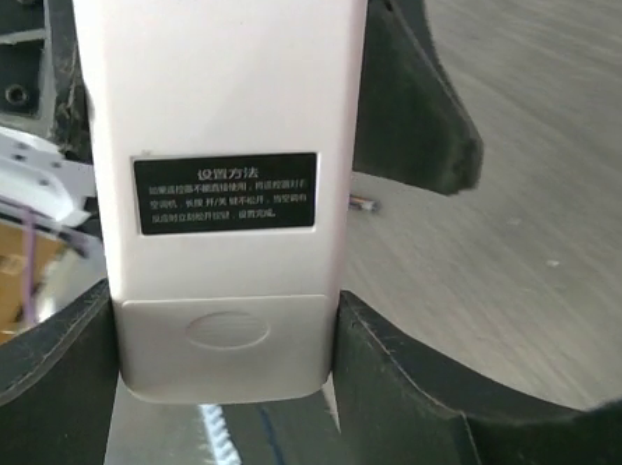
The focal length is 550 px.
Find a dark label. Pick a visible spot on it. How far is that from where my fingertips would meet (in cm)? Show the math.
Where the fingertips would meet: pixel (226, 293), depth ~ 14.9 cm
Dark label: pixel (227, 193), depth ~ 11.0 cm
Forward = object depth - fingertip depth = 11.0 - 14.9 = -3.9 cm
Right of the fingertips ~ 0.1 cm
Down from the fingertips ~ -2.5 cm
Total distance = sqrt(forward**2 + right**2 + down**2) = sqrt((-3.9)**2 + 0.1**2 + (-2.5)**2) = 4.6 cm
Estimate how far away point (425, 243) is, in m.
0.36
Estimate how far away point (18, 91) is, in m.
0.16
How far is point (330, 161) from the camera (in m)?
0.11
